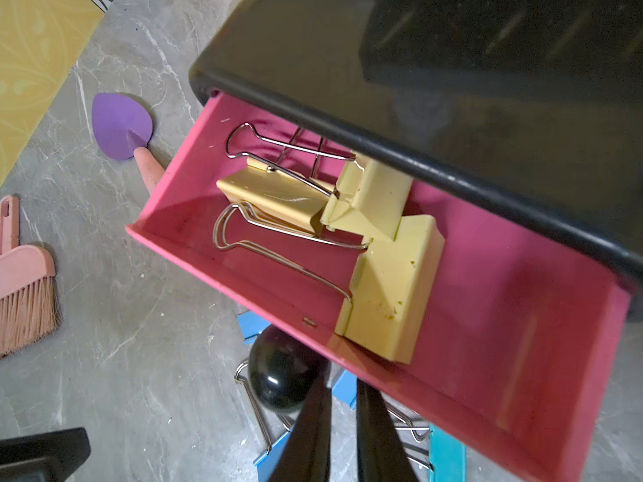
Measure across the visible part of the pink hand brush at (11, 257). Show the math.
Actual size ≈ 18.6 cm
Opposite edges: (3, 357), (16, 197)
Size in pixels = √((16 - 3)² + (357 - 197)²) = 161 px
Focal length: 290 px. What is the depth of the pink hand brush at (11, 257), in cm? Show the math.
Depth = focal length · actual size / size in pixels = 290 · 18.6 / 161 = 33.5 cm
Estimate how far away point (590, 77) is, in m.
0.079
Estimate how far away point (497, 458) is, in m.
0.075
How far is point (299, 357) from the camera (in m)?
0.090
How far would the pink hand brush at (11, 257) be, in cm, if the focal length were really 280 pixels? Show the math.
Depth = focal length · actual size / size in pixels = 280 · 18.6 / 161 = 32.3 cm
